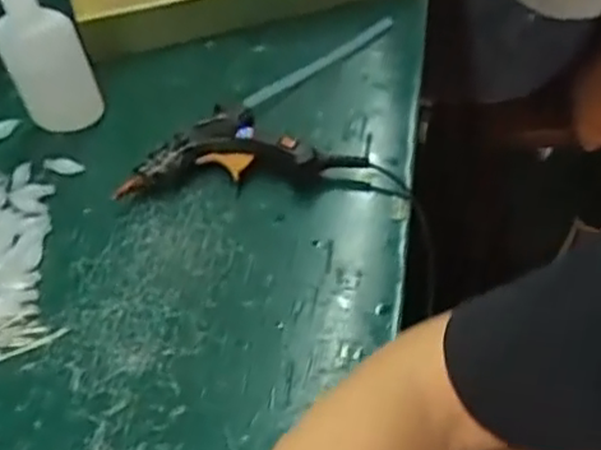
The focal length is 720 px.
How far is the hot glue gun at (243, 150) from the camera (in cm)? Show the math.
Endpoints: (116, 190), (372, 166)
True size ≈ 19.5 cm
Apparent size = √((372 - 116)² + (190 - 166)²) = 257 px
Distance = focal length · true size / apparent size = 720 · 19.5 / 257 = 54.6 cm
